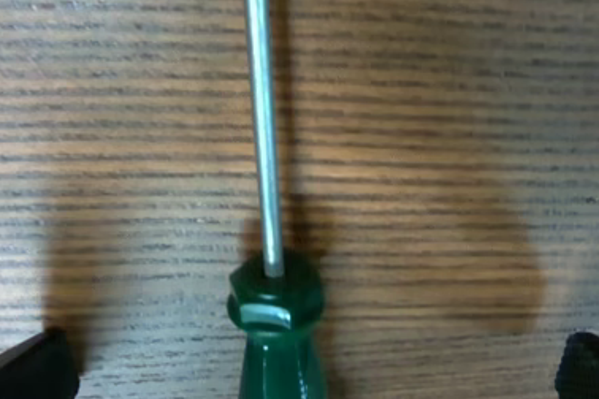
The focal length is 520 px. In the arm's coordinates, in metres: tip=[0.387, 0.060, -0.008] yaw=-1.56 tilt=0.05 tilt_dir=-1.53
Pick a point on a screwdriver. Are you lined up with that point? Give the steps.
Screwdriver: pixel (276, 300)
Spot straight below the gripper: (315, 357)
Offset right in the image ≈ -0.006 m
Offset up in the image ≈ 0.020 m
Image right, in the arm's axes = (cos(yaw), sin(yaw)) = (cos(-1.56), sin(-1.56)) = (0.011, -1.000)
Image up, in the arm's axes = (-sin(yaw), cos(yaw)) = (1.000, 0.011)
Move = offset right · image right + offset up · image up = -0.006 · (0.011, -1.000) + 0.020 · (1.000, 0.011) = (0.020, 0.006) m
New position = tip + move = (0.387, 0.060) + (0.020, 0.006) = (0.407, 0.066) m
Length of the move = √(0.020² + 0.006²) = 0.021 m
Lined up (within 0.02 m)? 0.021 ≥ 0.02, so no
